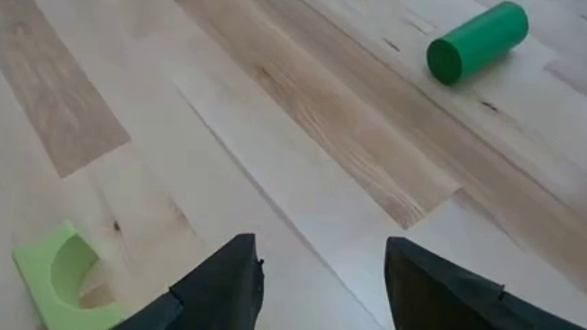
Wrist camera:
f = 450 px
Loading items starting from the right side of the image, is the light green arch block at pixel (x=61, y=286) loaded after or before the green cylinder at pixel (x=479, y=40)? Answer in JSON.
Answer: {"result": "after"}
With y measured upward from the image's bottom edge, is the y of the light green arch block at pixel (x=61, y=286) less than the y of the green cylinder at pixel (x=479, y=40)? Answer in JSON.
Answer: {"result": "yes"}
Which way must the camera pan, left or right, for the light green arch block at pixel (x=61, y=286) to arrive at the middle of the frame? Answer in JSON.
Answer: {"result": "left"}
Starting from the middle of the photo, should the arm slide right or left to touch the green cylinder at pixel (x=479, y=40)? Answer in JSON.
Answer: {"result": "right"}
